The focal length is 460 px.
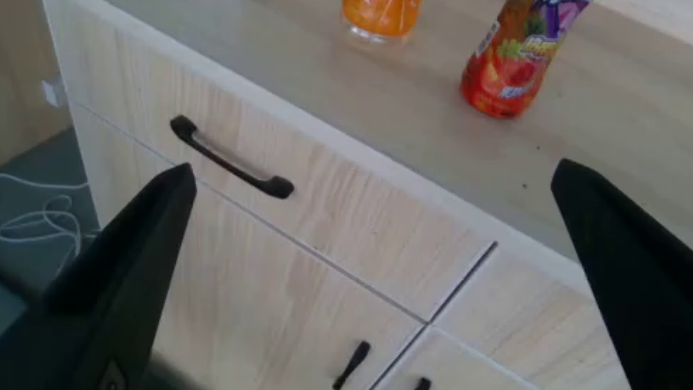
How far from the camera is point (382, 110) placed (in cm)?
37.5

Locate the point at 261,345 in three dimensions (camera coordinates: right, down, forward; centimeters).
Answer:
(-13.3, 23.7, 72.7)

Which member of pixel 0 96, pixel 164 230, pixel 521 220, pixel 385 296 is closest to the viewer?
pixel 164 230

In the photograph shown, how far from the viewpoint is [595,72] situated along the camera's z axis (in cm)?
48.4

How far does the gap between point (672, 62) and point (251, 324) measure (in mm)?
640

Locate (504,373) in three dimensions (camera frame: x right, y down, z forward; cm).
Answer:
(15.3, 17.3, 44.7)

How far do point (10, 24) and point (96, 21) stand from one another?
3.510 feet

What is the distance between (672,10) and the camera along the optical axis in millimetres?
602

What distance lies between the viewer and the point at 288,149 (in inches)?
15.02

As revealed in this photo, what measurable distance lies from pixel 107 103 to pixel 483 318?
427mm

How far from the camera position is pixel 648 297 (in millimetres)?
85

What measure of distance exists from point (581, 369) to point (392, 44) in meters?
0.33

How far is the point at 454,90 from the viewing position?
41.2cm

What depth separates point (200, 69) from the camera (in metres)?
0.38

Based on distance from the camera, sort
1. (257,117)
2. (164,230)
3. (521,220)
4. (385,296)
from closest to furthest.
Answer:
(164,230) < (521,220) < (257,117) < (385,296)

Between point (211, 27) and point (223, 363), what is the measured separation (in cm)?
68.7

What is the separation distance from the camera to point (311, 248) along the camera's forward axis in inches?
18.22

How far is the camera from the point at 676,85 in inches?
19.75

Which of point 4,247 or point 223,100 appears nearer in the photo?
point 223,100

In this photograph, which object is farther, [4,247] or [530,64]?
[4,247]

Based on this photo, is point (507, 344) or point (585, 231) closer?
point (585, 231)

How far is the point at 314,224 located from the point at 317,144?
0.10 meters

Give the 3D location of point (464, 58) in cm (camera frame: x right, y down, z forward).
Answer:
(11.4, -13.2, 44.8)
